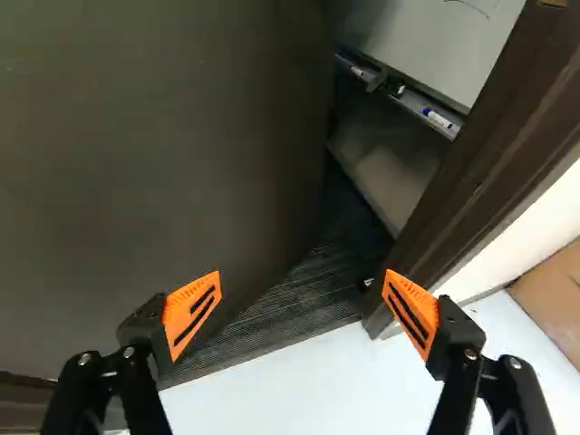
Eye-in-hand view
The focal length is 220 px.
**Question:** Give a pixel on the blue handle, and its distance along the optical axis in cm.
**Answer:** can't see any blue handle

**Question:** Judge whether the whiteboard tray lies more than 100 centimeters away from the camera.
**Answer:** no

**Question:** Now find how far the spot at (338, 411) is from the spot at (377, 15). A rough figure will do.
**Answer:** 152 centimeters

